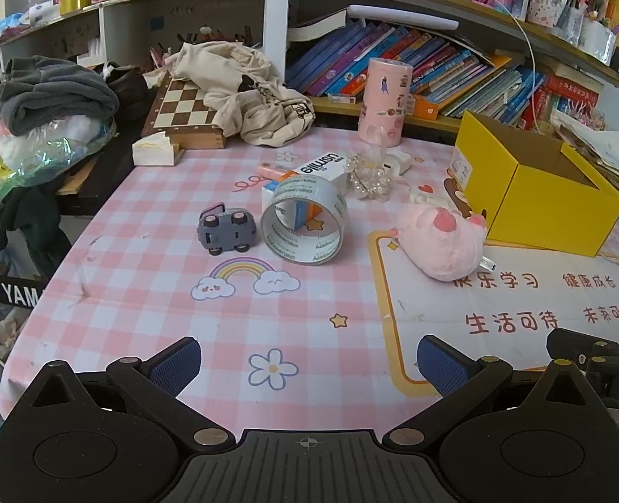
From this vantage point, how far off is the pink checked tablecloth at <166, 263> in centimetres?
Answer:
33.5 cm
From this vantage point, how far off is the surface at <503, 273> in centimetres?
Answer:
36.3 cm
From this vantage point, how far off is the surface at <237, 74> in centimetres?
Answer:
50.4 cm
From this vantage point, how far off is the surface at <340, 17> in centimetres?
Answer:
54.0 cm
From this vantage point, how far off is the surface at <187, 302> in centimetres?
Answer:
30.0 cm
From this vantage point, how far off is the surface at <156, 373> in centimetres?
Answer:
9.8 cm
